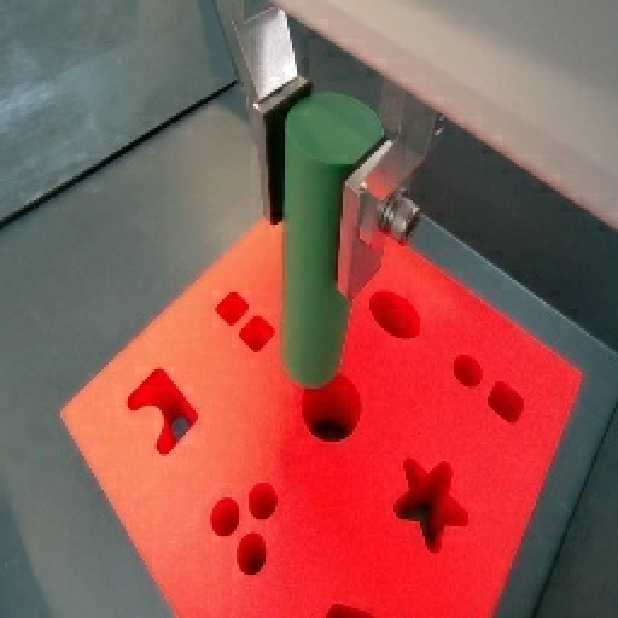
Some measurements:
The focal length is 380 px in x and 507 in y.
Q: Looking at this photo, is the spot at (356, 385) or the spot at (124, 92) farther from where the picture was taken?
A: spot at (124, 92)
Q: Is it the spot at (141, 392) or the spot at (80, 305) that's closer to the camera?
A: spot at (141, 392)
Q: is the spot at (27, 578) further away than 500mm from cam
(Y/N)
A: N
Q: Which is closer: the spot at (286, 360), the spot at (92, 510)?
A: spot at (286, 360)
